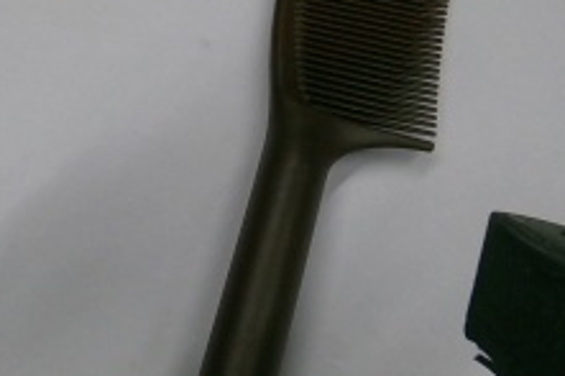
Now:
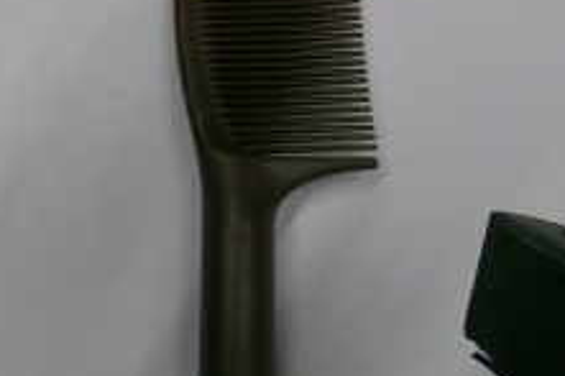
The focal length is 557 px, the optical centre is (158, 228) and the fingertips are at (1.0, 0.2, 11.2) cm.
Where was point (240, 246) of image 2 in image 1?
[296, 178]
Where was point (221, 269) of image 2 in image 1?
[271, 198]
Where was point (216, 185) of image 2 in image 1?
[282, 127]
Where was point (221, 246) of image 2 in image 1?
[274, 180]
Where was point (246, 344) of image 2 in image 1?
[276, 273]
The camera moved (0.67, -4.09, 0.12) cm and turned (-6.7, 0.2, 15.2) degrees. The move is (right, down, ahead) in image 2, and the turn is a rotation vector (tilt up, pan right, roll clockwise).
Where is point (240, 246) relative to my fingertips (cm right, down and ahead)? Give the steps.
In image 1: (296, 178)
Lens distortion: small
Corrected for the turn = (296, 178) rotated by (6.7, -0.2, -15.2) degrees = (270, 77)
Disparity in y = 77 - 246 = -169 px
Pixels from centre = 77 - 228 = -151 px
Depth = (focal length · move down - pixels from centre · move ahead) / disparity = (557 · (-4.09) - (-151) · 0.12) / (-169) = (-2278.13 - (-18.12)) / (-169) = -2260.01 / (-169) = 13.4 cm
Right of the camera = (x - centre x) · depth / focal length = (240 - 158) · 13.4 / 557 = 2.0 cm
Down from the camera = (y - centre y) · depth / focal length = (246 - 228) · 13.4 / 557 = 0.4 cm
Offset = (right, down, depth) - fingertips = (2.0, 0.4, 13.4) - (1.0, 0.2, 11.2) = (1.0, 0.2, 2.2) cm
Between the fingers? no
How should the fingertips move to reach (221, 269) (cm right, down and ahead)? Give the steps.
In image 1: (271, 198)
Lens distortion: small
Corrected for the turn = (271, 198) rotated by (6.7, -0.2, -15.2) degrees = (250, 104)
Disparity in y = 104 - 269 = -165 px
Pixels from centre = 104 - 228 = -124 px
Depth = (focal length · move down - pixels from centre · move ahead) / disparity = (557 · (-4.09) - (-124) · 0.12) / (-165) = (-2278.13 - (-14.88)) / (-165) = -2263.25 / (-165) = 13.7 cm
Right of the camera = (x - centre x) · depth / focal length = (221 - 158) · 13.7 / 557 = 1.5 cm
Down from the camera = (y - centre y) · depth / focal length = (269 - 228) · 13.7 / 557 = 1.0 cm
Offset = (right, down, depth) - fingertips = (1.5, 1.0, 13.7) - (1.0, 0.2, 11.2) = (0.5, 0.8, 2.5) cm
Between the fingers? no
